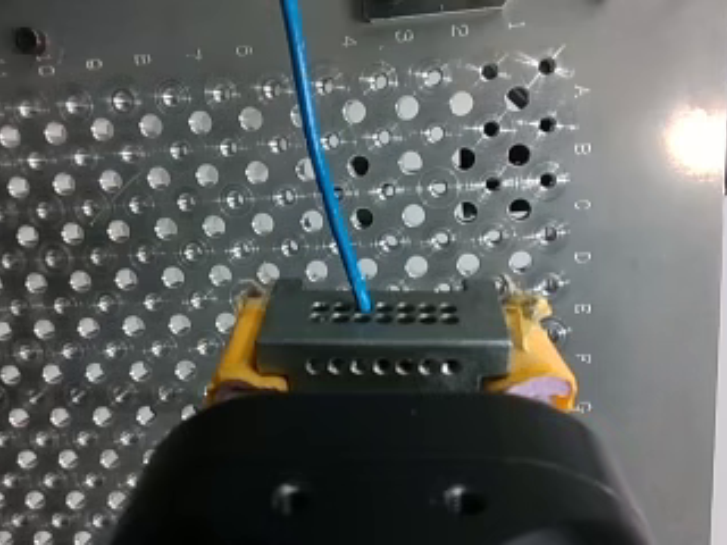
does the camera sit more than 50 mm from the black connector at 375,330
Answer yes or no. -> yes
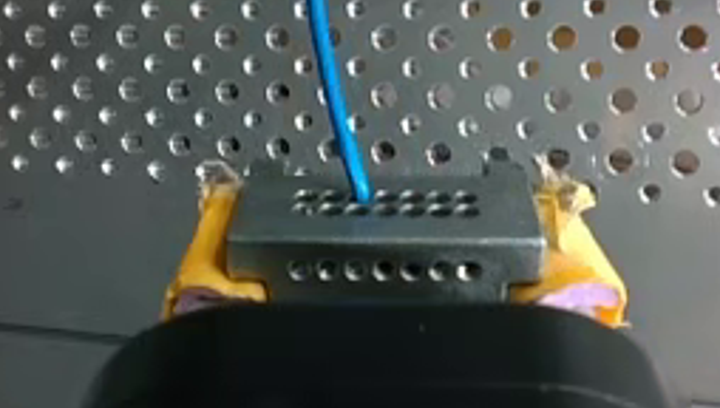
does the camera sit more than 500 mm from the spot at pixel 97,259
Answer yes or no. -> no
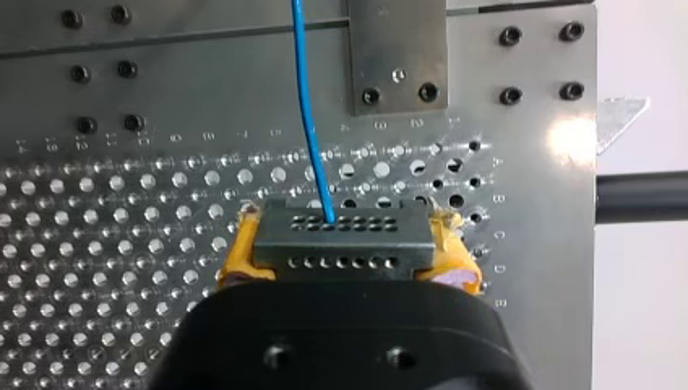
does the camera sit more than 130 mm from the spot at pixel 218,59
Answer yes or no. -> yes
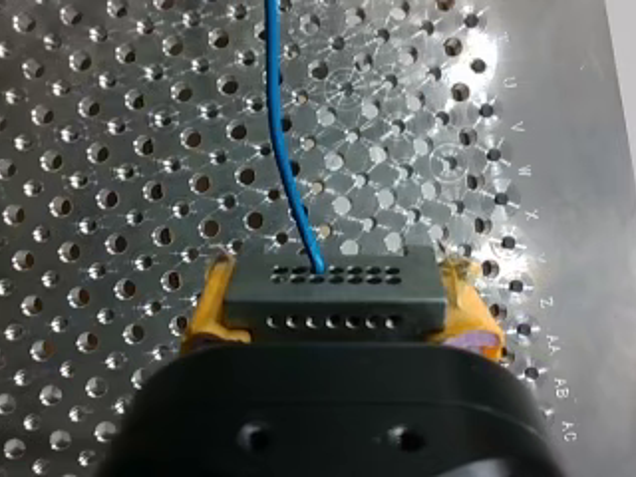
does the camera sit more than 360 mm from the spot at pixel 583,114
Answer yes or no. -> no
